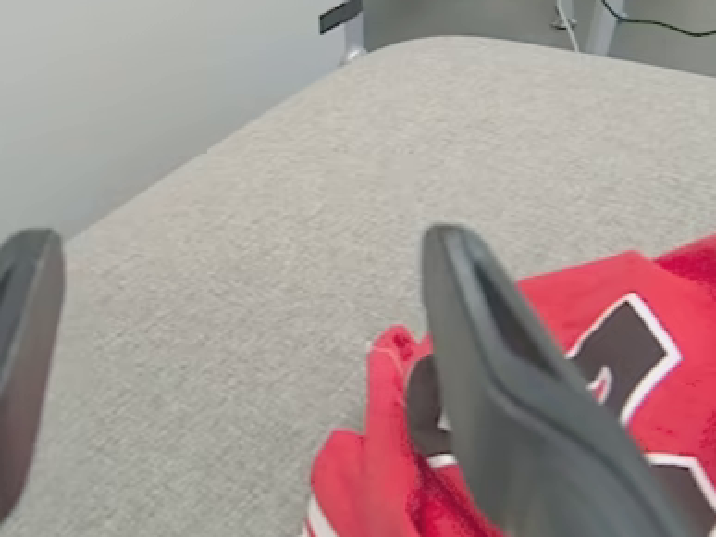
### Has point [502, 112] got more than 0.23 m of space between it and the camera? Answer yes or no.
Yes.

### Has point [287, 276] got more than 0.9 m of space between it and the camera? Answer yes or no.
No.

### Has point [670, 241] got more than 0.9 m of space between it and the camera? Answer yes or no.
No.

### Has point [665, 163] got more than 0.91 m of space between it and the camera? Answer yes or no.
No.

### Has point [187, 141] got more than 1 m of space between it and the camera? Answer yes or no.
No.

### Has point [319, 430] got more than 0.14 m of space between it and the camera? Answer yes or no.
Yes.

